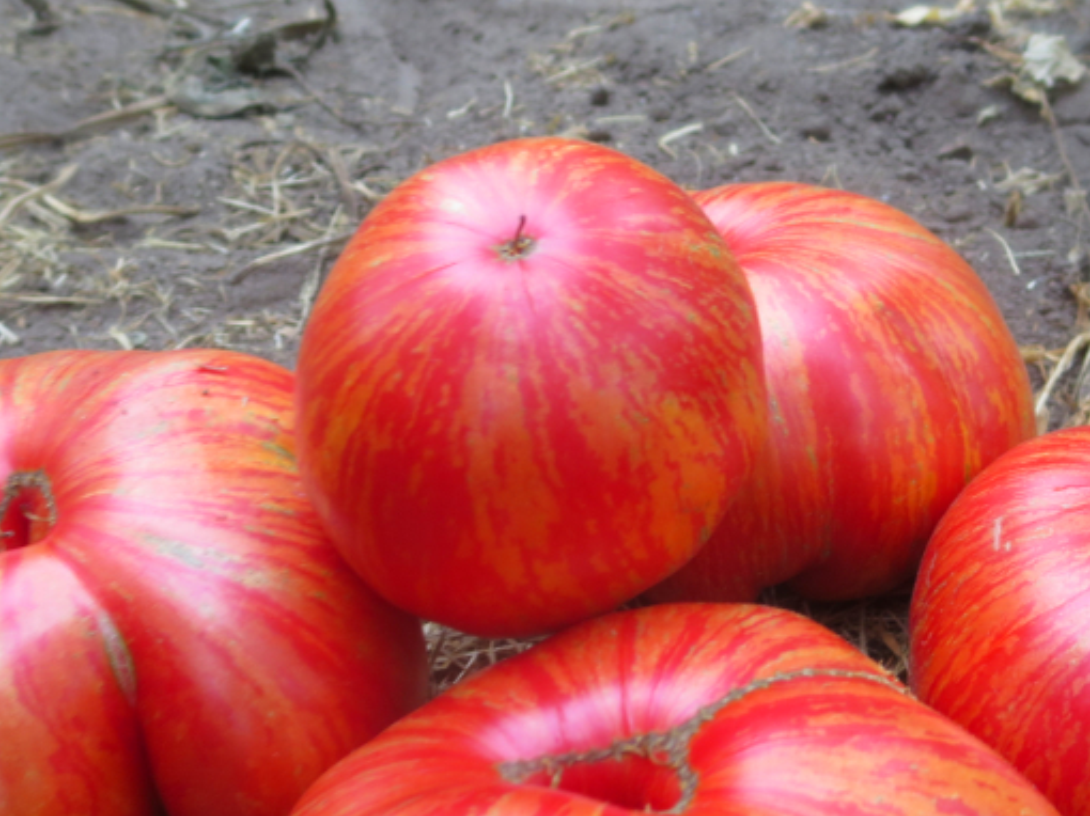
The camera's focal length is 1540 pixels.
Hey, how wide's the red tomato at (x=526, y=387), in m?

About 0.082 m

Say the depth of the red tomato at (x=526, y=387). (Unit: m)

About 0.243 m

